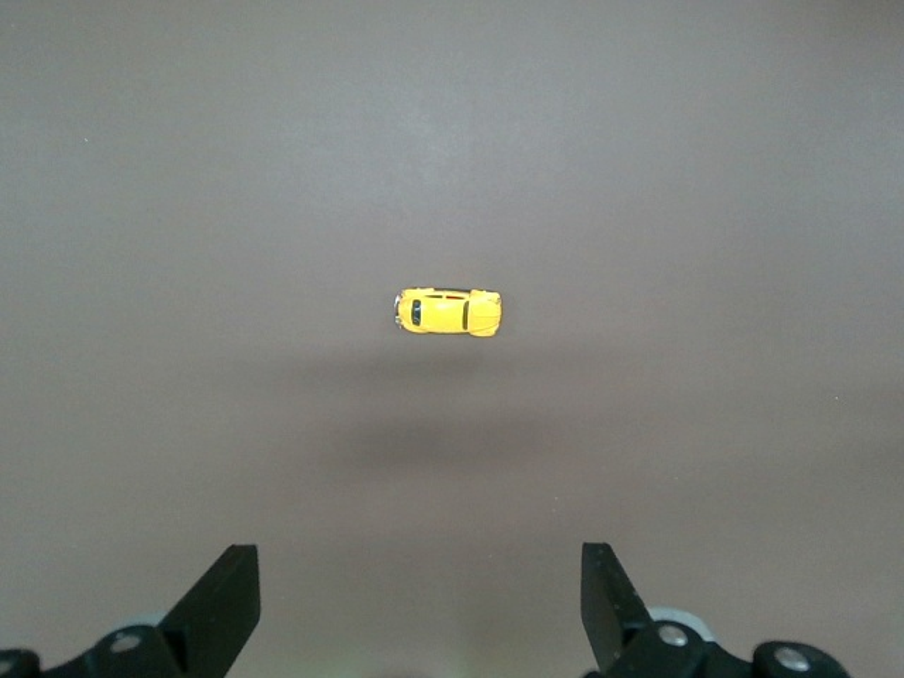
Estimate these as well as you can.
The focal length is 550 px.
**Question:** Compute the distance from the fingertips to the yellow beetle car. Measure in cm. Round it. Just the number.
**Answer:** 40

